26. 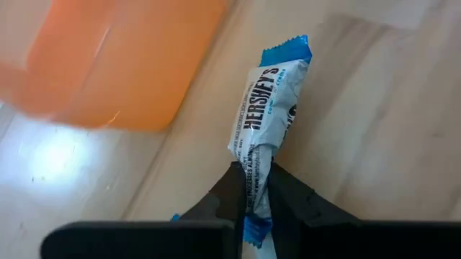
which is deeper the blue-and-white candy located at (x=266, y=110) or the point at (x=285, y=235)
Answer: The blue-and-white candy located at (x=266, y=110).
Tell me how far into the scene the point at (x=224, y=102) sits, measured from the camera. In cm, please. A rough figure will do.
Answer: Roughly 14 centimetres.
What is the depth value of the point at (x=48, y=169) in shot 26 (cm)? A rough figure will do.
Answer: Roughly 17 centimetres.
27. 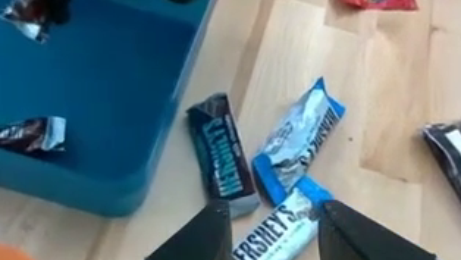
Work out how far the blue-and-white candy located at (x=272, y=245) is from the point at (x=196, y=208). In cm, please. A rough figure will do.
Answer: Roughly 5 centimetres.
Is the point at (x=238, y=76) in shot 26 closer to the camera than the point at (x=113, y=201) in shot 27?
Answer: Yes.
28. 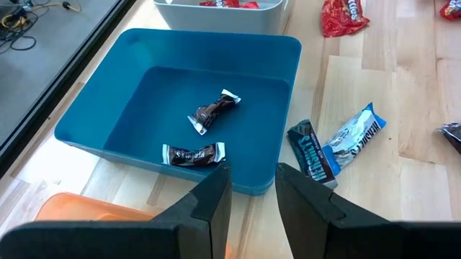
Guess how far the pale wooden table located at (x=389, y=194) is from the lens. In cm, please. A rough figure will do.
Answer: Roughly 24 centimetres.
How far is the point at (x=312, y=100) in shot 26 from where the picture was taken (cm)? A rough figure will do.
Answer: Roughly 12 centimetres.
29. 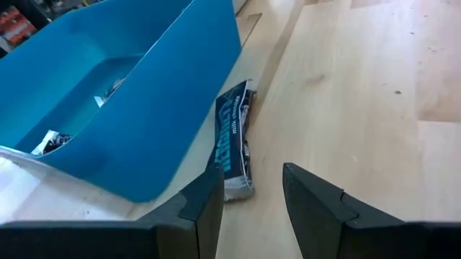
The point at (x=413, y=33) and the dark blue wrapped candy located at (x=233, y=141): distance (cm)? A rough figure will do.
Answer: Roughly 15 centimetres.
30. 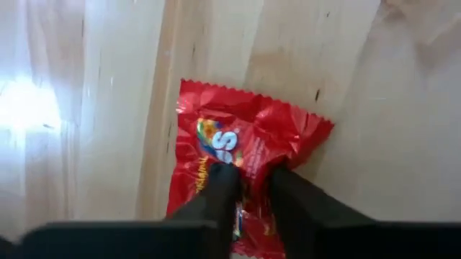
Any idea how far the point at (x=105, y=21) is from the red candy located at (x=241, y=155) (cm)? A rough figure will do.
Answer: Roughly 10 centimetres.
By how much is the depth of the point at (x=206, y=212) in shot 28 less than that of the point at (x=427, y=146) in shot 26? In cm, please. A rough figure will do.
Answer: 4 centimetres.
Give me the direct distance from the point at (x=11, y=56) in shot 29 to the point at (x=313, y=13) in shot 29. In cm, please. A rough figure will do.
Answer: Roughly 33 centimetres.
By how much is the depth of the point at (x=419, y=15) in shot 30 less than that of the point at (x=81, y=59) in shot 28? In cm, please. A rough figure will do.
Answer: 32 centimetres.
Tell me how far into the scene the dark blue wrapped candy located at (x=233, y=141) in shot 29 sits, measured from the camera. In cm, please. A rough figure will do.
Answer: Roughly 13 centimetres.
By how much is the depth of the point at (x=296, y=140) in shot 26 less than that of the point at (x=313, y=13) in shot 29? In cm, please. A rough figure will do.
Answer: 10 centimetres.
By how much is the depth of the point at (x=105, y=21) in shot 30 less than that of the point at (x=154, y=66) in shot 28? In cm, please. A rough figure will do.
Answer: 26 centimetres.
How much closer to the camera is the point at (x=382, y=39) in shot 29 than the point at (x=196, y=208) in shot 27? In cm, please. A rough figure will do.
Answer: 13 centimetres.
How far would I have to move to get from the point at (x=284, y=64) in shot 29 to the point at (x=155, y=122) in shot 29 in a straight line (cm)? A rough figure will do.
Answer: Roughly 11 centimetres.
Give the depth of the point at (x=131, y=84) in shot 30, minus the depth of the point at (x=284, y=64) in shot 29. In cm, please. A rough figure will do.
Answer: -6 centimetres.
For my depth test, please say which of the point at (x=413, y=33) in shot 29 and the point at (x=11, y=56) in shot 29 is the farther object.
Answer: The point at (x=11, y=56) in shot 29.
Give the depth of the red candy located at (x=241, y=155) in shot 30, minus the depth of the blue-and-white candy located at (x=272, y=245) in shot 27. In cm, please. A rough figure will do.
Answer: -17 centimetres.
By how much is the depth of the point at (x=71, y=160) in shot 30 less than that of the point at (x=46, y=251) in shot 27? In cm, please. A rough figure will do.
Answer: 12 centimetres.
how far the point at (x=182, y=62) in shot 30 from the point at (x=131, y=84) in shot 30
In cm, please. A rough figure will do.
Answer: Roughly 3 centimetres.
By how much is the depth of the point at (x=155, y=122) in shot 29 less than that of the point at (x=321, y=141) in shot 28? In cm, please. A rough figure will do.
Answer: 15 centimetres.
